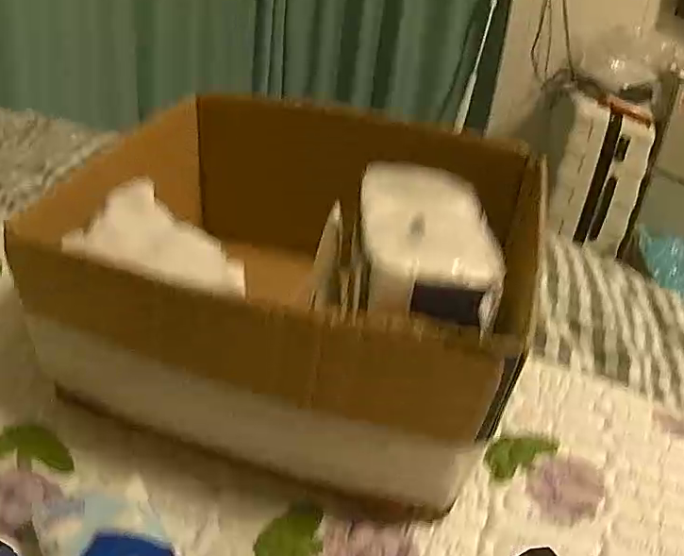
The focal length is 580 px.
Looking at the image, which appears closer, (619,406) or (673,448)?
(673,448)

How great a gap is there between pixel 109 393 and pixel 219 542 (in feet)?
0.280

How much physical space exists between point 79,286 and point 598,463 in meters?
0.281

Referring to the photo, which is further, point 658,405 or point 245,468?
point 658,405

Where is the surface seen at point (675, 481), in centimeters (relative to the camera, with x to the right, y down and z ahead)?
(20.0, 10.8, 28.7)

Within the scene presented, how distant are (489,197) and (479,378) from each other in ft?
0.600

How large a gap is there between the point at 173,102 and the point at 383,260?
1.745 metres

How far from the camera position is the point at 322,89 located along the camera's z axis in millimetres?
2241

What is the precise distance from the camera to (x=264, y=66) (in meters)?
2.178

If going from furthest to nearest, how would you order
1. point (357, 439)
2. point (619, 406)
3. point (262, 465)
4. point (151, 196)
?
1. point (619, 406)
2. point (151, 196)
3. point (262, 465)
4. point (357, 439)

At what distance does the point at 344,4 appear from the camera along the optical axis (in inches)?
81.35

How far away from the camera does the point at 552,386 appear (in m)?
0.340

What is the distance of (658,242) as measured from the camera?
1.423 m

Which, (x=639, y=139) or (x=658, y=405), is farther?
(x=639, y=139)

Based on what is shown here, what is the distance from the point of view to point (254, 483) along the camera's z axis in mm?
258

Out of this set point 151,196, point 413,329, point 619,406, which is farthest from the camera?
point 619,406

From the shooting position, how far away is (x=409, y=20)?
6.618 feet

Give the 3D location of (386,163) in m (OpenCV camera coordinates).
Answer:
(0.028, -0.070, 0.354)

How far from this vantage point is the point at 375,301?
0.196 metres

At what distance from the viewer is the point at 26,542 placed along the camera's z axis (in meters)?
0.217

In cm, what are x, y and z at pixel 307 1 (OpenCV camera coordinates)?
(-10.2, -107.4, 207.1)

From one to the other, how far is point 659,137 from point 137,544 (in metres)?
1.756

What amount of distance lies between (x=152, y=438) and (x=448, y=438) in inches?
5.91
